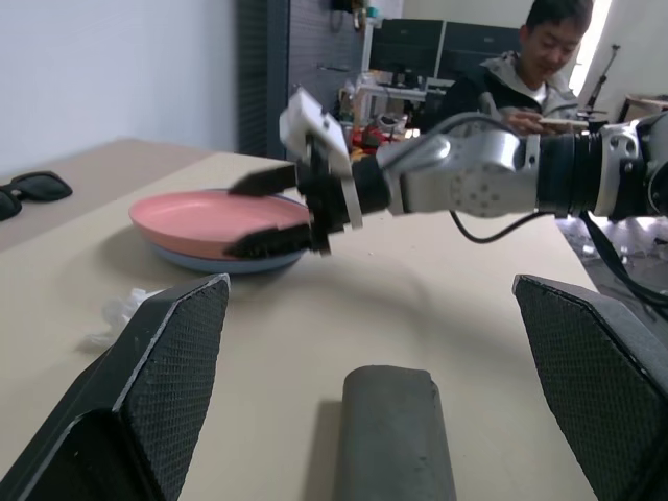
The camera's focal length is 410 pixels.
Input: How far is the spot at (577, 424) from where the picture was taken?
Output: 3.0 inches
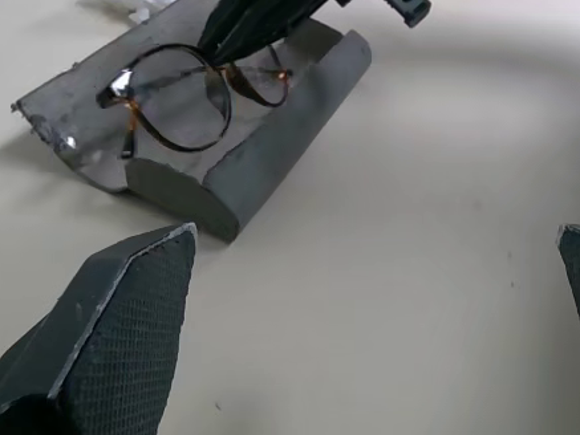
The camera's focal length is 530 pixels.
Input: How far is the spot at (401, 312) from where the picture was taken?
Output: 8.3 inches
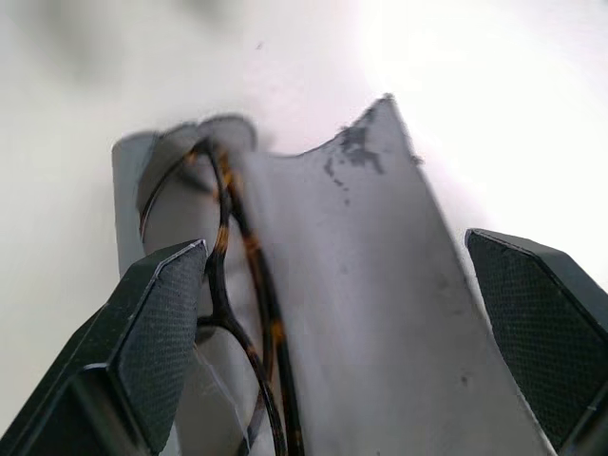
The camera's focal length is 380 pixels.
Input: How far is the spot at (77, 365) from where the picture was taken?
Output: 2.2 inches
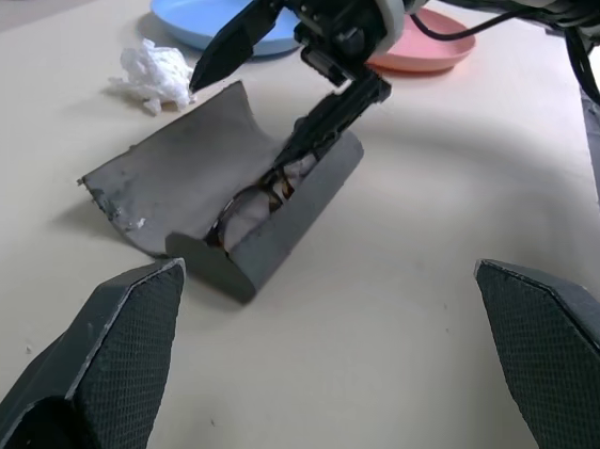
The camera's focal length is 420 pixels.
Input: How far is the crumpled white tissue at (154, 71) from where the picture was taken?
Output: 13.6 inches
